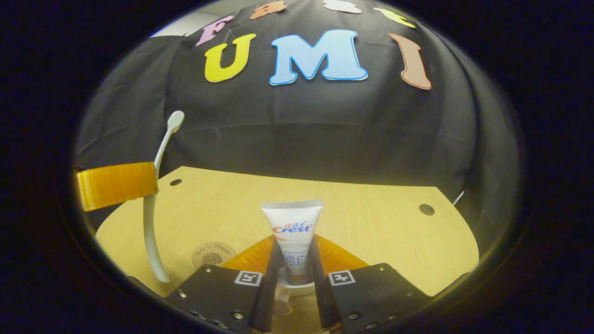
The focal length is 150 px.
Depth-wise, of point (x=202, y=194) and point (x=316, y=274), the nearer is point (x=316, y=274).
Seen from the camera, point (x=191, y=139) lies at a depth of 66.2 centimeters.
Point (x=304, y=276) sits 12.4 centimeters from the camera.
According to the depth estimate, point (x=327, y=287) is 6.3 centimeters from the camera.
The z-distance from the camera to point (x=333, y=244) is 12.0 centimeters.
